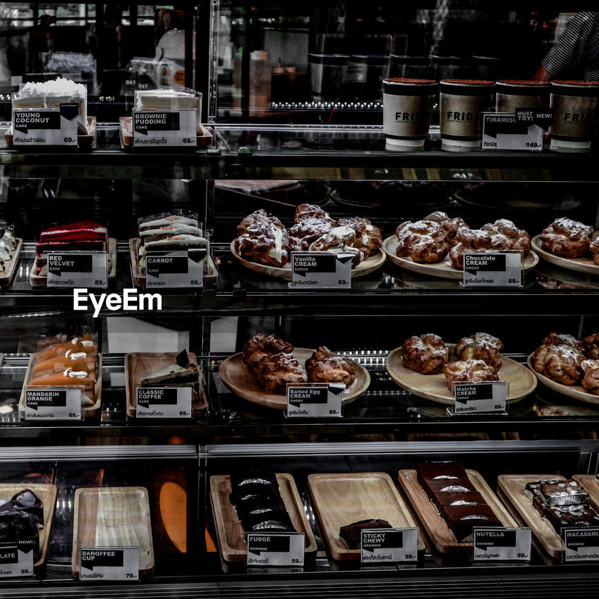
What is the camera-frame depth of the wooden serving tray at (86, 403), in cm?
275.2
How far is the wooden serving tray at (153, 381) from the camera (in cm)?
293.6
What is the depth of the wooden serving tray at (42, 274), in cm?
272.5
